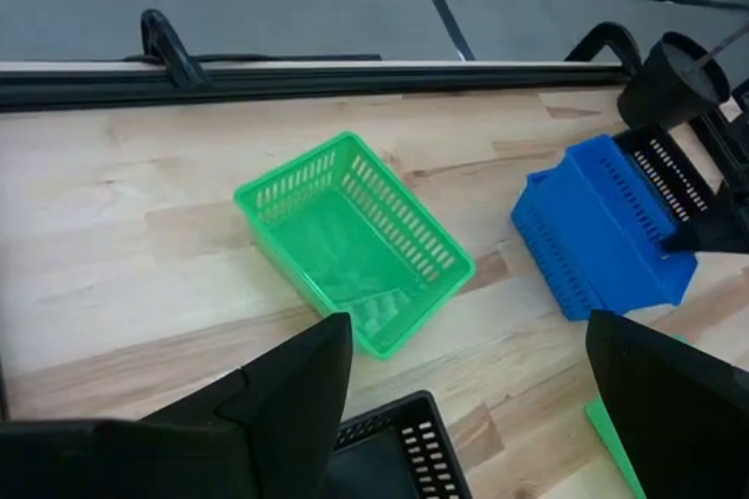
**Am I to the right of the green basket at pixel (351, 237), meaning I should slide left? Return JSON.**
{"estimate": true}

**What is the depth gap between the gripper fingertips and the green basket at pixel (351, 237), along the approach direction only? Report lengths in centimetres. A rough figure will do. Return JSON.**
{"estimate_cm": 27}

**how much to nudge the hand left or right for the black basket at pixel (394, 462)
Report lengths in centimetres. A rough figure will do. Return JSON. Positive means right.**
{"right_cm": -4}

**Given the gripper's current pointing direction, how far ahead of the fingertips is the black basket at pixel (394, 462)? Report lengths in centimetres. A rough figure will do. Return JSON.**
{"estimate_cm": 15}

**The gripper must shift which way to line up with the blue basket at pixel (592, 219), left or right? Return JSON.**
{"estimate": "right"}

